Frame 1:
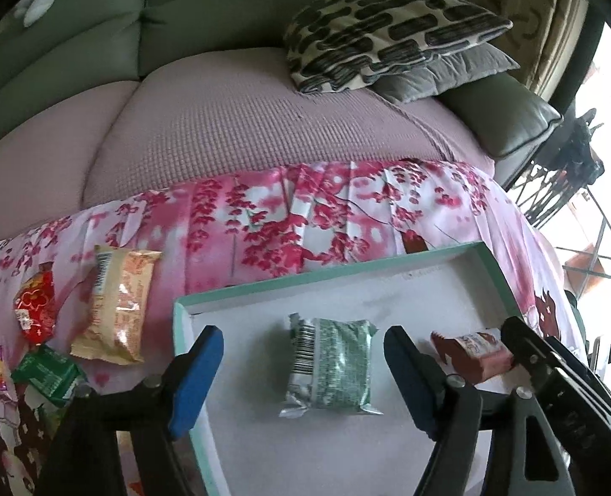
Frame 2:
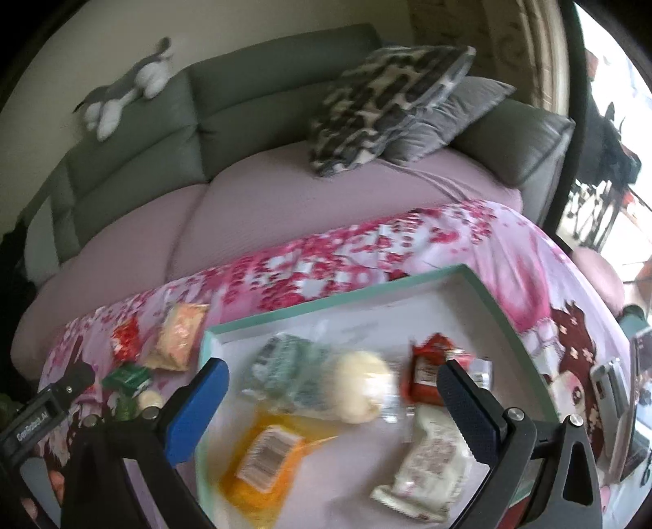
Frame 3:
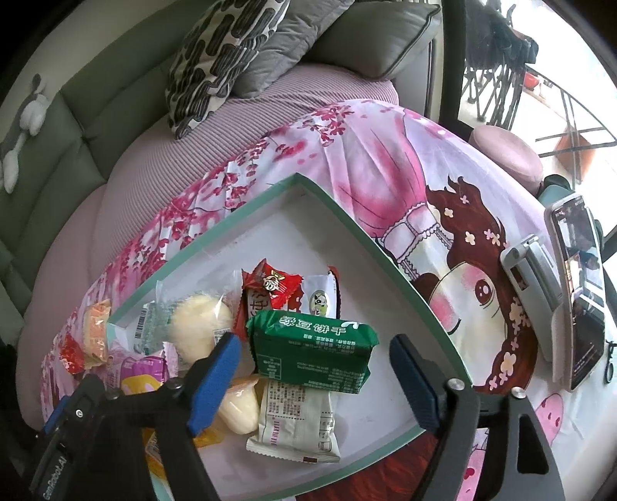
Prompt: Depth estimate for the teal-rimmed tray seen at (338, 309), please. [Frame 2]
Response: Roughly 10 in from the viewpoint.

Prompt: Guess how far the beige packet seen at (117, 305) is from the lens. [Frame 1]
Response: Approximately 6 in.

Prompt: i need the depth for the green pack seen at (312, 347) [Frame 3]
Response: Around 5 in.

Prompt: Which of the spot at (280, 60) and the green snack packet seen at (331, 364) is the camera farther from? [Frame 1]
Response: It's the spot at (280, 60).

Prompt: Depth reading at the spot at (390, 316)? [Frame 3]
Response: 7 in from the camera.

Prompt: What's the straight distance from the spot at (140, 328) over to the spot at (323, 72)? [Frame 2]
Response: Somewhere around 38 in.

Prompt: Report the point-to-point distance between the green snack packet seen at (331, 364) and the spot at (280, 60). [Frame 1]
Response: Roughly 22 in.

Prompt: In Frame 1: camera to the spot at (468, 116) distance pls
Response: The spot at (468, 116) sits about 18 in away.

